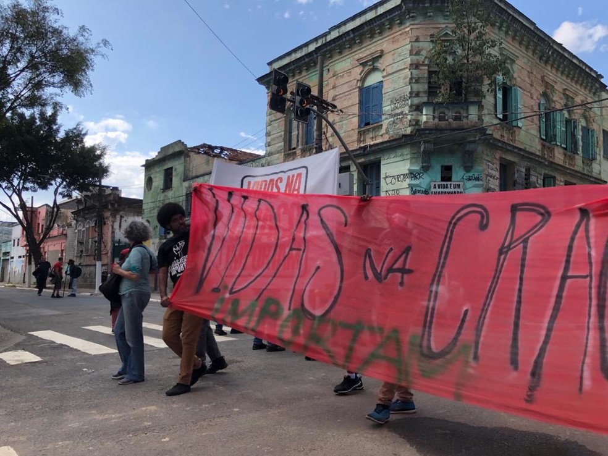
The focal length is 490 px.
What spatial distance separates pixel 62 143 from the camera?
2783 centimetres

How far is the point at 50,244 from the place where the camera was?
1954 inches

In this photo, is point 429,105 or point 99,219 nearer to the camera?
point 429,105

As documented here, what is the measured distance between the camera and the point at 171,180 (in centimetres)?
3069

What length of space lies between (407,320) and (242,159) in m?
25.7

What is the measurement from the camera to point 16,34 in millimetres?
15281

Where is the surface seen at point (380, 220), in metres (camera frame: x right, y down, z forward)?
(0.59, -0.06, 3.80)

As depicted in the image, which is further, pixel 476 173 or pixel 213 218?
pixel 476 173

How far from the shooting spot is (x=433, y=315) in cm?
338

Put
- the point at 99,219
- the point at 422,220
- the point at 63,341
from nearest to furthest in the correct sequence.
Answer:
the point at 422,220 < the point at 63,341 < the point at 99,219

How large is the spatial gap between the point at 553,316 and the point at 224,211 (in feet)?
9.70

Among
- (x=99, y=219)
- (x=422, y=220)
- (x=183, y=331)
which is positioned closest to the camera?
(x=422, y=220)

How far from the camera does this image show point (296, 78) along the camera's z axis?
2150 cm

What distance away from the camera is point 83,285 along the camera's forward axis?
36375 millimetres

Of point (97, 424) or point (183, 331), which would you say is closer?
point (97, 424)

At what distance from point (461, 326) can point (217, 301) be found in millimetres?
2188

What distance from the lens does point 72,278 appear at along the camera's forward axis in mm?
20984

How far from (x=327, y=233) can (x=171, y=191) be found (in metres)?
27.6

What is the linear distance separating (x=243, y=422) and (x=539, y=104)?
63.4ft

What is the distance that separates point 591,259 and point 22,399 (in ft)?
15.9

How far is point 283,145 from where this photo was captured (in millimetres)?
21562

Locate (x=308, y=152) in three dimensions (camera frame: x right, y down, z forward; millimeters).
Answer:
(189, -3068, 20078)

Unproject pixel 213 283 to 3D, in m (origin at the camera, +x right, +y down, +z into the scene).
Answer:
(-0.84, 0.52, 4.54)
